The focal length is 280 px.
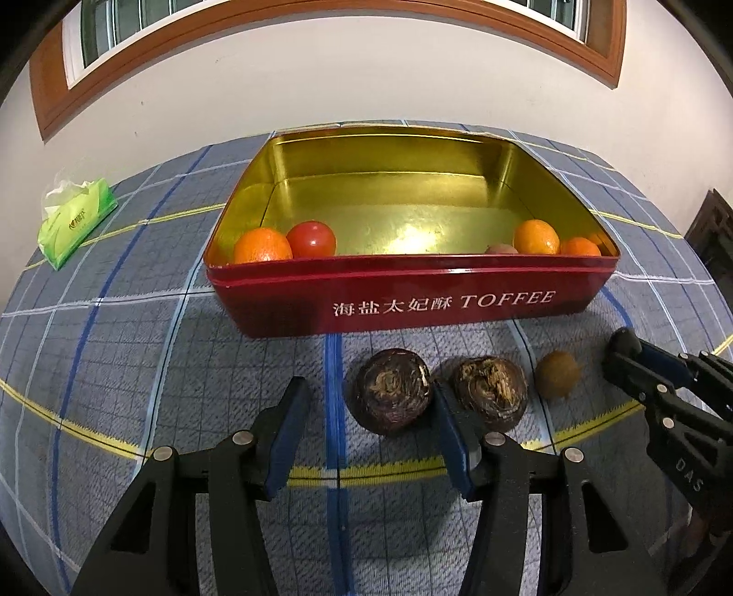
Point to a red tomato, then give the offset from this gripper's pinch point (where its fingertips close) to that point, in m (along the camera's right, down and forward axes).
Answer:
(311, 238), offset (-0.031, -0.075, 0.022)

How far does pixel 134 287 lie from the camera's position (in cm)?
16.7

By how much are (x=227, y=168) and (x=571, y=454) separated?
15.24 inches

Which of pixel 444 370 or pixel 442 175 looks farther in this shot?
pixel 442 175

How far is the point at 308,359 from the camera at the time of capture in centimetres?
13.5

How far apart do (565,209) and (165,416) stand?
297 millimetres

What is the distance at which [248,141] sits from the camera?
0.341 metres

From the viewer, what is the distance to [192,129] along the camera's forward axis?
0.406 m

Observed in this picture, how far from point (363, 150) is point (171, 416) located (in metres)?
0.252

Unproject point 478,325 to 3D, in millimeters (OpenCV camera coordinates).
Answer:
(62, 9, 148)

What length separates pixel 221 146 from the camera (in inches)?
13.41

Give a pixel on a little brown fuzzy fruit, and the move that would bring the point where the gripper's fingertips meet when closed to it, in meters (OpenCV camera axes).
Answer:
[556, 374], offset (0.090, -0.004, -0.020)

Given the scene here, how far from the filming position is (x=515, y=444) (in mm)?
70

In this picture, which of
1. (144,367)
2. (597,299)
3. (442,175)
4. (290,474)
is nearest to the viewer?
(290,474)

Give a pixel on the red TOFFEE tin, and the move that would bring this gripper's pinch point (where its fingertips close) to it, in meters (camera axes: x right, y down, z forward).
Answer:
[412, 302], offset (0.021, -0.038, -0.002)

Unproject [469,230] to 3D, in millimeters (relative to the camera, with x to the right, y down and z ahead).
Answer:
(78, -60, 199)

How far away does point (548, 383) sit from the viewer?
112mm

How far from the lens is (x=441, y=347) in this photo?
5.51 inches

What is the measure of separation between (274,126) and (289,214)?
399 millimetres

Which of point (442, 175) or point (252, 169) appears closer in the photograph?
point (252, 169)

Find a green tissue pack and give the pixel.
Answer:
(75, 220)
